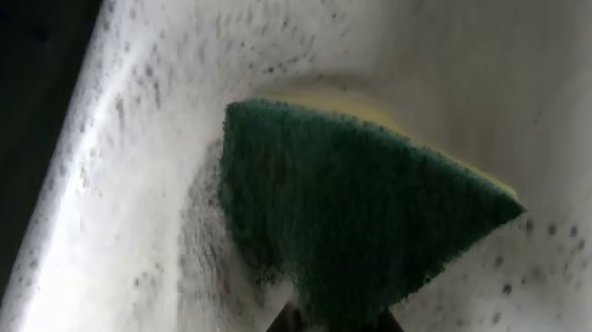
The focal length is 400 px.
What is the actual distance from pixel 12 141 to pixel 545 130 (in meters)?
0.126

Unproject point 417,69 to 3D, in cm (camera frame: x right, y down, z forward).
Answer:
(2.9, -2.3, 9.3)

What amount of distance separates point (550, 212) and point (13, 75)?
128 mm

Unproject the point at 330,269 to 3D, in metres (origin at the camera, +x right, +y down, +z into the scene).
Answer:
(0.007, 0.021, 0.080)

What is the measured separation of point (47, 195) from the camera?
0.110 meters

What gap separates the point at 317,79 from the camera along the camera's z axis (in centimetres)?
9.6

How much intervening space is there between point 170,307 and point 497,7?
111 millimetres

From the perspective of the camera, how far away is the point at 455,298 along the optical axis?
9.1cm

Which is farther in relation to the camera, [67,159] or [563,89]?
[67,159]

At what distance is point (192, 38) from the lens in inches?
4.05

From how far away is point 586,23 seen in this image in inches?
3.42

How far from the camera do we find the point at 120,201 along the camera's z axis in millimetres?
107

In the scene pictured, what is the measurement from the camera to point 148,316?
10.7 centimetres

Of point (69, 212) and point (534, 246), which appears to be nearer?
point (534, 246)

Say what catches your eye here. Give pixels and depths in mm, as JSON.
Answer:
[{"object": "green sponge", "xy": [345, 206], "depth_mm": 81}]

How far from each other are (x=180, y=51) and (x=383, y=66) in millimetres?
51

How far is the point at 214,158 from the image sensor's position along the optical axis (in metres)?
0.101
